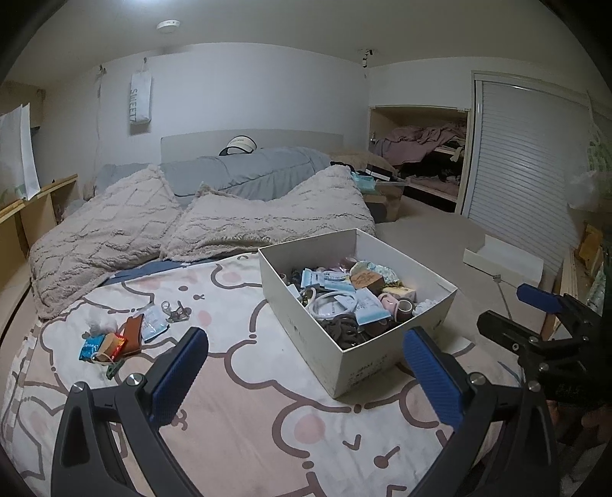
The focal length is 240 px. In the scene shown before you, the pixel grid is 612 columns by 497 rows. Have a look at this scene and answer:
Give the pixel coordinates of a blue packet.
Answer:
(90, 346)

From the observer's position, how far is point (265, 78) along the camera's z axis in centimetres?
106.2

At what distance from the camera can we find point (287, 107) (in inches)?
47.72

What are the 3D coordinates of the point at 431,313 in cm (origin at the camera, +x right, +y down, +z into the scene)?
(19.9, 8.0, 32.2)

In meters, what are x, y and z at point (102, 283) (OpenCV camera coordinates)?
(-0.588, 0.062, 0.499)

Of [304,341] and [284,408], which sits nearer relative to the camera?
[284,408]

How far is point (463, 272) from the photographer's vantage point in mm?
628

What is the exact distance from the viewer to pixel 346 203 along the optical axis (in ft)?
2.347

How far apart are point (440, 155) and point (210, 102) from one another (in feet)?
4.396

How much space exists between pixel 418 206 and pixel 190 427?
1394 millimetres

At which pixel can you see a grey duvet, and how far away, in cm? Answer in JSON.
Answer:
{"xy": [249, 168], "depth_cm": 97.4}

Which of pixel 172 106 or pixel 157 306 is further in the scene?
pixel 172 106

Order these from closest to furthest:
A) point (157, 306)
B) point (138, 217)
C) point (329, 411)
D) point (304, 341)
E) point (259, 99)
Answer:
point (329, 411) < point (304, 341) < point (157, 306) < point (138, 217) < point (259, 99)

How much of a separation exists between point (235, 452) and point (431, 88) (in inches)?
65.45

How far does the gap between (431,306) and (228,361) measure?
1.151ft

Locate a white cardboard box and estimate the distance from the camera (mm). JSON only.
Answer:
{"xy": [367, 367], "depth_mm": 299}

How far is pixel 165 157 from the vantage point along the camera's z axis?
40.39 inches

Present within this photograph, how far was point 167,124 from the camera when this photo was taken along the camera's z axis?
951 millimetres

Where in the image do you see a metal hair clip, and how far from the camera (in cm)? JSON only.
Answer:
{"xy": [179, 312], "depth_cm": 43.8}

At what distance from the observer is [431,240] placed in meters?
0.849

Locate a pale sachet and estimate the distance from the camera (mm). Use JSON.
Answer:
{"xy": [153, 323], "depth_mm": 402}

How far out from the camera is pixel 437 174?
126.7 cm

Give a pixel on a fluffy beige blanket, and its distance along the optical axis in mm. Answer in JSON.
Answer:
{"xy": [115, 229], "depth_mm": 582}
